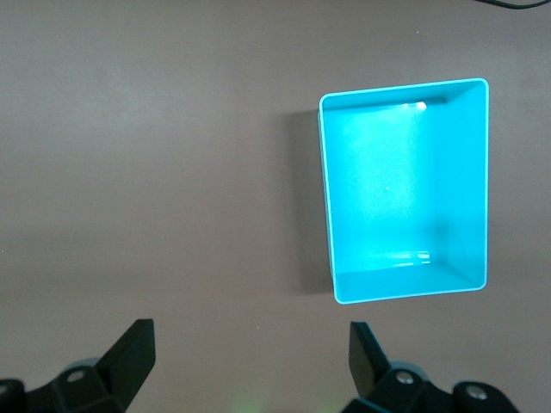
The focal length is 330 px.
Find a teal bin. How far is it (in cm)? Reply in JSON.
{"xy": [405, 148], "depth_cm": 58.7}
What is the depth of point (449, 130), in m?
0.569
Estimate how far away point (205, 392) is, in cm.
67.3
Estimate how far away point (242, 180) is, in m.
0.597
